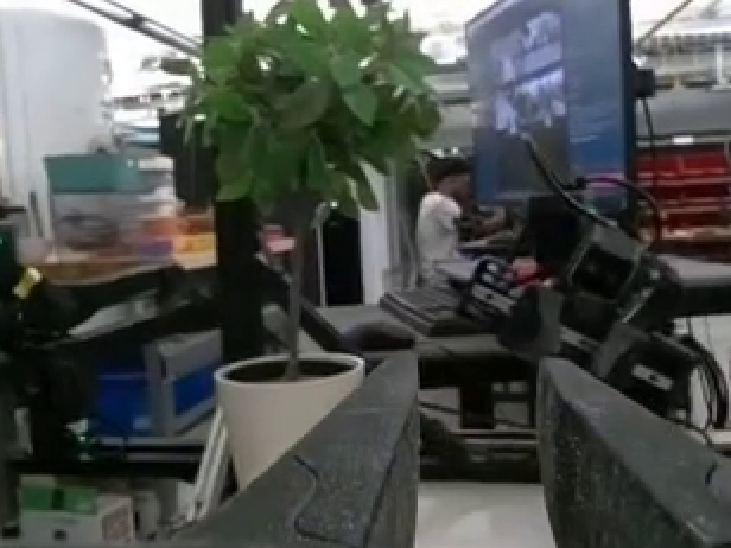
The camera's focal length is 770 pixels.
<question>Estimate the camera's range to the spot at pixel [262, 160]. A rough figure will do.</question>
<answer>~61 cm</answer>
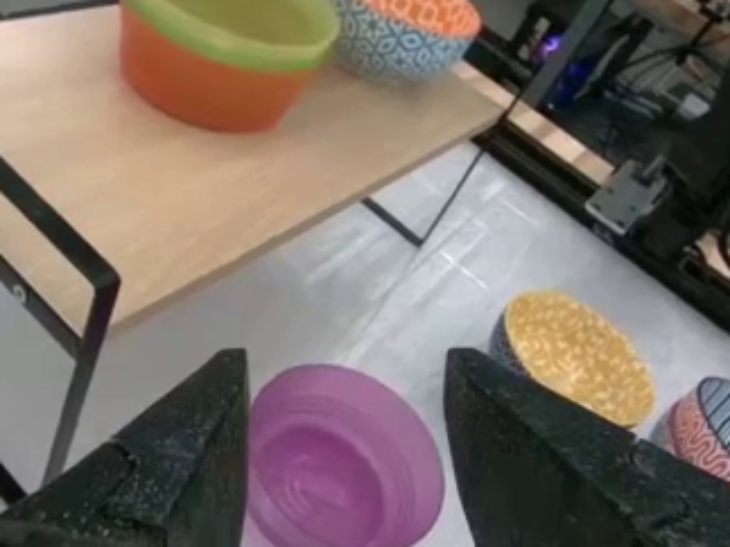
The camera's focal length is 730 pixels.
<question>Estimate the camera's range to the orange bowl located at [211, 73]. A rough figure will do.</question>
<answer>~36 cm</answer>
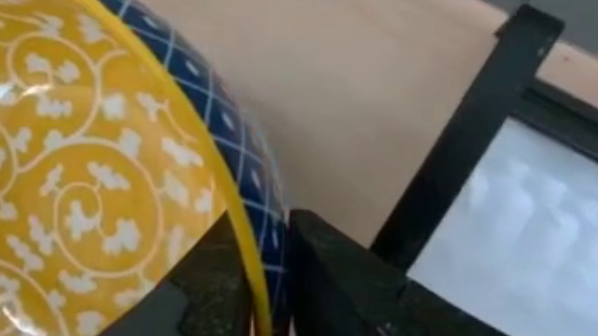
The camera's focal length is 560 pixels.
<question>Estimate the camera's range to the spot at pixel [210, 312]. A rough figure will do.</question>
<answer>~7 cm</answer>
